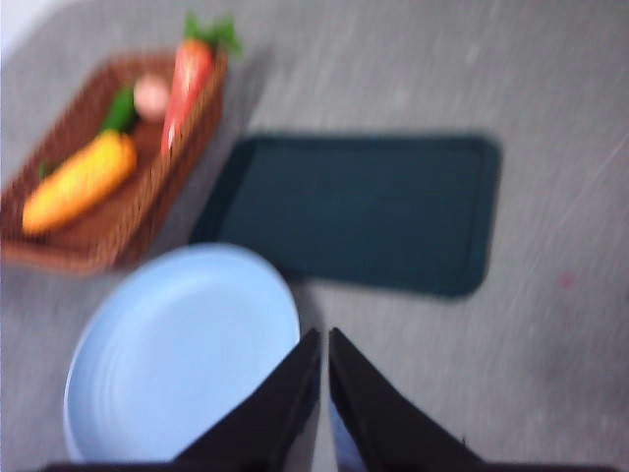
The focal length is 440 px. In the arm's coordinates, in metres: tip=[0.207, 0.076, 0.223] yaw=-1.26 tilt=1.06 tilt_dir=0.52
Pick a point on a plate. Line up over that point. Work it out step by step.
Plate: pixel (177, 353)
Where the gripper would land: (433, 470)
Gap right in the image ≈ -0.196 m
Gap up in the image ≈ 0.093 m
Image right, in the arm's axes = (cos(yaw), sin(yaw)) = (cos(-1.26), sin(-1.26)) = (0.306, -0.952)
Image up, in the arm's axes = (-sin(yaw), cos(yaw)) = (0.952, 0.306)
Move = gap right × image right + gap up × image up = -0.196 × (0.306, -0.952) + 0.093 × (0.952, 0.306) = (0.029, 0.215) m
Goal = tip + move = (0.207, 0.076) + (0.029, 0.215) = (0.236, 0.291) m
Distance to move = √(0.029² + 0.215²) = 0.217 m
Lined up before moving (within 0.02 m)? 0.217 ≥ 0.02, so no
